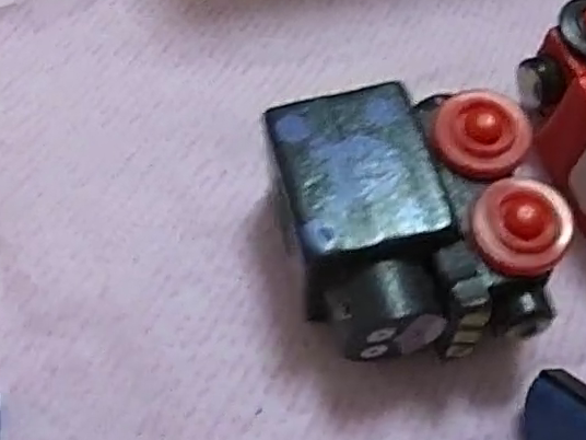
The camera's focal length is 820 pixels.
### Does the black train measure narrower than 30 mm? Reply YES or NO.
NO

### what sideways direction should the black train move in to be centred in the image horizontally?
Left

